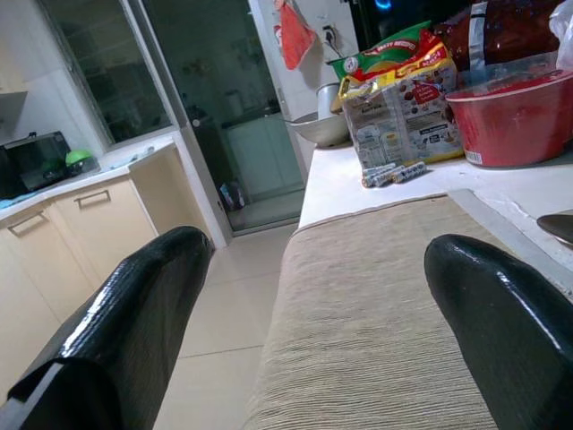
Operator: Camera distance of point column 290, row 292?
Robot: approx. 29.1 centimeters
Operator: Please tell me the depth of point column 329, row 382 as seen from the camera.
Robot: approx. 19.7 centimeters
Operator: What's the range from the camera to point column 363, row 219?
Robot: approx. 37.8 centimeters
